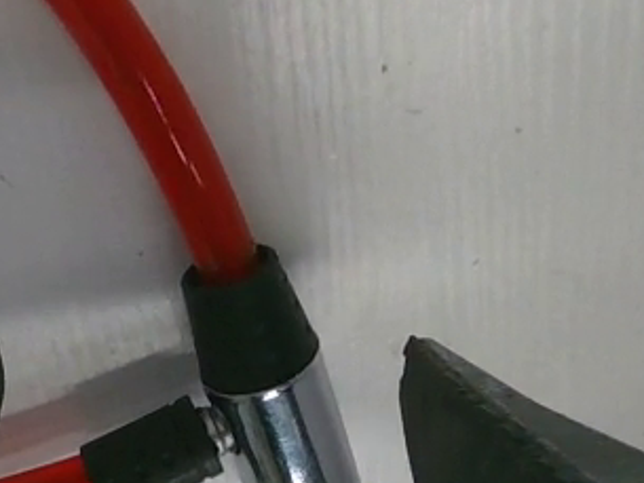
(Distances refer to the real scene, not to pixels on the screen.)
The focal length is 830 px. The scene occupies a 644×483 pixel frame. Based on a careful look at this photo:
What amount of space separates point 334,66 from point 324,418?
69mm

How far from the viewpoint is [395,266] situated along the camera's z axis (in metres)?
0.183

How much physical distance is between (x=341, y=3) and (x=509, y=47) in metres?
0.037

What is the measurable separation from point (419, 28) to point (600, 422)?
0.112 m

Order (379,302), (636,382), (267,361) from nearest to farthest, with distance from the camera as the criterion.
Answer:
(267,361)
(379,302)
(636,382)

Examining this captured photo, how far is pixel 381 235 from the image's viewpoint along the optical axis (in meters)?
0.179

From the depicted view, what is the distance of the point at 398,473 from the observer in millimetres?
203

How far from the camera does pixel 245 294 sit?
0.153m

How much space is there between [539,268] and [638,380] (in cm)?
4.5

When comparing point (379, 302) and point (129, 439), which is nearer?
point (129, 439)

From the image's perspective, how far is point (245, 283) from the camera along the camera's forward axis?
15.3cm

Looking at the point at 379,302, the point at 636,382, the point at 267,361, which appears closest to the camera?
the point at 267,361

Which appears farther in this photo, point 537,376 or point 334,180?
point 537,376

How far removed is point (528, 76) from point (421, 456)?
0.083 metres

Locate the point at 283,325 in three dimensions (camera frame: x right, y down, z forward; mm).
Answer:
(-7, 16, 157)

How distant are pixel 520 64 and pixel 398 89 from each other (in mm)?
26

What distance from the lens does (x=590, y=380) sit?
210mm

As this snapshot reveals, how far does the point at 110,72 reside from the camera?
0.465ft

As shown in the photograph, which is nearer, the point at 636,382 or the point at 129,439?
the point at 129,439

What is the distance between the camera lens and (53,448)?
174mm

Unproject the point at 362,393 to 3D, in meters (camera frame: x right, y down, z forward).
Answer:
(0.009, 0.035, 0.192)

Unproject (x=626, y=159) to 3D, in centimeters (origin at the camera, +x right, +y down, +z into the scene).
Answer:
(6.5, -1.8, 19.1)

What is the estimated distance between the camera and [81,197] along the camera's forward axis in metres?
0.156
